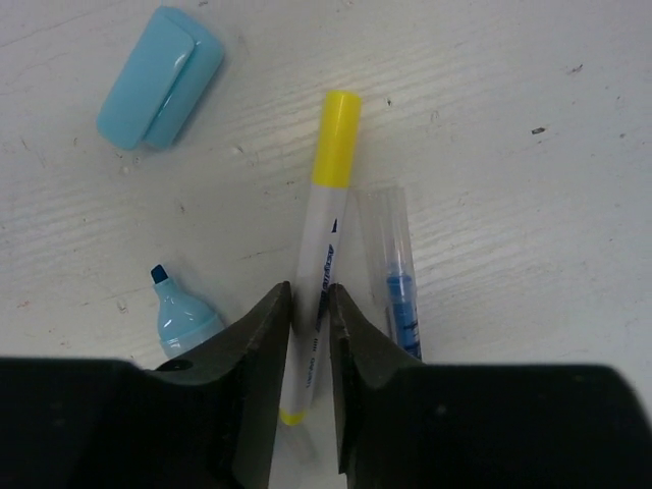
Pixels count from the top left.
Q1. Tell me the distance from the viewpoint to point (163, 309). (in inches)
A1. Approximately 5.7 in

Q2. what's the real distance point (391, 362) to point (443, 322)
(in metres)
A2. Approximately 0.079 m

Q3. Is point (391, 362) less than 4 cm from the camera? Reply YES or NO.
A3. NO

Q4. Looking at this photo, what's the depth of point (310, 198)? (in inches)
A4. Approximately 5.4 in

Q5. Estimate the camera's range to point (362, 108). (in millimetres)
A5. Approximately 136 mm

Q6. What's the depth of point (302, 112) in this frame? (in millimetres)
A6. Approximately 137 mm

